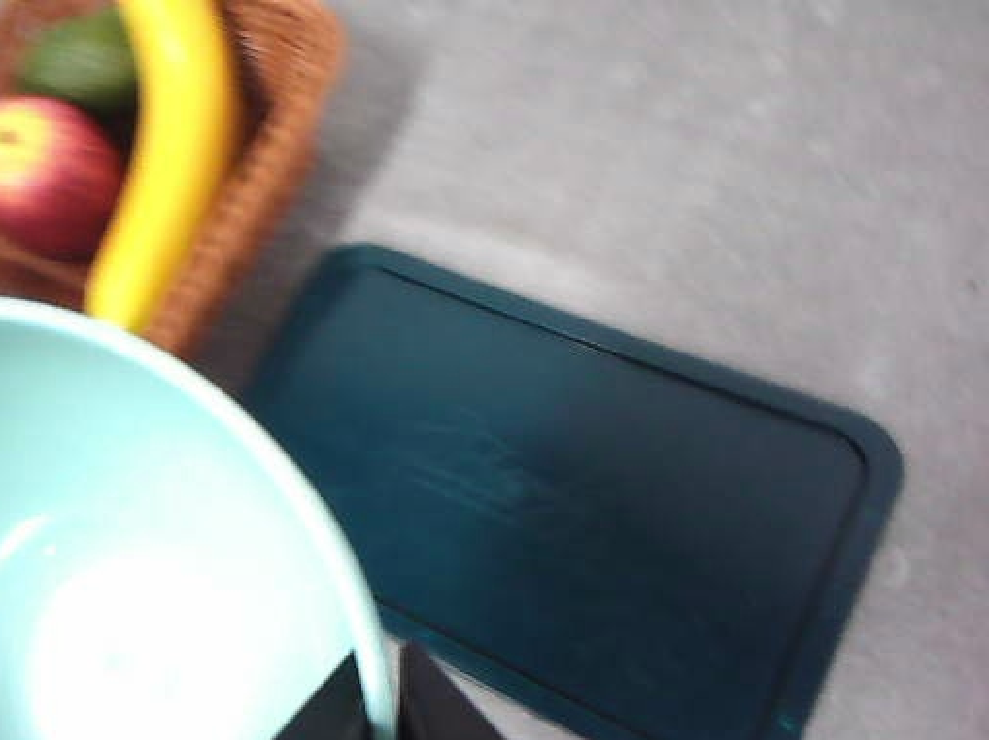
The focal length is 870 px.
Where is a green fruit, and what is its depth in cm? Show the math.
Pixel: (86, 59)
Edge pixels: (14, 88), (132, 56)
Apparent span = √((132 − 14)² + (88 − 56)²) = 122 px
True span ≈ 6.1 cm
Distance = focal length × true span / apparent span = 870 × 6.1 / 122 = 43.5 cm
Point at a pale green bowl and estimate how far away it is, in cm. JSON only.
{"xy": [39, 643], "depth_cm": 16.5}
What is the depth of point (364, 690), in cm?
10.5
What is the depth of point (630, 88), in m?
0.43
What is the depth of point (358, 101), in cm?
46.1
